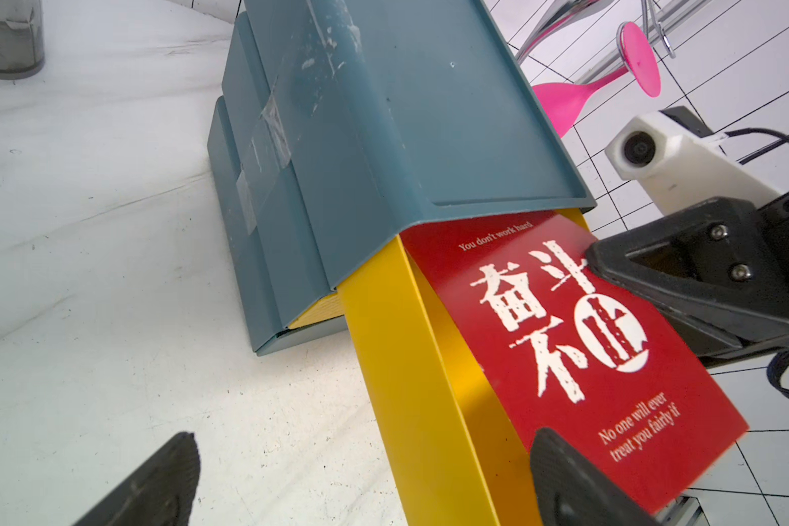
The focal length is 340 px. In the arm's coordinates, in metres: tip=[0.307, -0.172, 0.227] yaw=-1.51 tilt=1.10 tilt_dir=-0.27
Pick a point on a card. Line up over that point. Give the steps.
Card: pixel (578, 346)
Spot straight below the gripper: (203, 457)
Offset right in the picture: about 0.103 m
Offset up in the picture: about 0.037 m
Picture right, in the arm's axes = (cos(yaw), sin(yaw)) = (cos(-1.51), sin(-1.51)) = (0.061, -0.998)
Picture up, in the arm's axes = (-sin(yaw), cos(yaw)) = (0.998, 0.061)
Move = offset right * picture right + offset up * picture up = 0.103 * (0.061, -0.998) + 0.037 * (0.998, 0.061) = (0.043, -0.101) m
Target = tip + move = (0.307, -0.172) + (0.043, -0.101) = (0.350, -0.273) m
Distance to move = sqrt(0.043^2 + (-0.101)^2) = 0.110 m
Lined up to begin with (within 0.02 m)? 0.110 >= 0.02, so no
